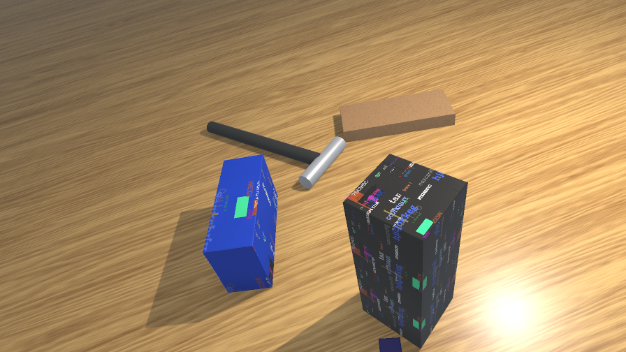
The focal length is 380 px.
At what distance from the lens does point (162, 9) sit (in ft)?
5.043

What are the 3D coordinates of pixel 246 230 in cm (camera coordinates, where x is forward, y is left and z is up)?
(46.0, 8.0, -6.5)

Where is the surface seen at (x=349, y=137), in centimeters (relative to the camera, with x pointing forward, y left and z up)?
(69.1, -6.7, 6.9)

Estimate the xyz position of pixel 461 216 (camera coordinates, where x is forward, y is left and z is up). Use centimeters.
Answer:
(34.3, -13.4, -3.7)

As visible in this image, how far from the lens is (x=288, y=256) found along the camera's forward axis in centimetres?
53.5

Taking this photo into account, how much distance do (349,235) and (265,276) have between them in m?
0.174

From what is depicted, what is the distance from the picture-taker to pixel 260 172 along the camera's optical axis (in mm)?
536

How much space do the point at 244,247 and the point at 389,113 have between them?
0.388 m

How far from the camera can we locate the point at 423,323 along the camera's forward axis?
381 millimetres

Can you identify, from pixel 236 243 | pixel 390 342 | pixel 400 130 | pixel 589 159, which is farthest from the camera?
pixel 400 130

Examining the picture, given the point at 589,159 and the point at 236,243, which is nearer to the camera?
the point at 236,243

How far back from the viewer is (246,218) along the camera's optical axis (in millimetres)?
473

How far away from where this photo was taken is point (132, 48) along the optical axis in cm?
126.8

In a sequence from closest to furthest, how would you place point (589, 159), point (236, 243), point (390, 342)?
point (390, 342)
point (236, 243)
point (589, 159)

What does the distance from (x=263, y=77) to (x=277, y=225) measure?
49.3 cm

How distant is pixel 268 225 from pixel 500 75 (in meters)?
0.567

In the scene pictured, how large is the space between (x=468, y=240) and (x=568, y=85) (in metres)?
0.418

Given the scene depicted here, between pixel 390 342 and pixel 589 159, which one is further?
pixel 589 159

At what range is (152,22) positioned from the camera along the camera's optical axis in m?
1.439

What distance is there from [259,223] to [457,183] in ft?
0.848

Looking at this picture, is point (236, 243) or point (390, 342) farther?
point (236, 243)

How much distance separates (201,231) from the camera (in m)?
0.601

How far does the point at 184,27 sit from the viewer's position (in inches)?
52.25
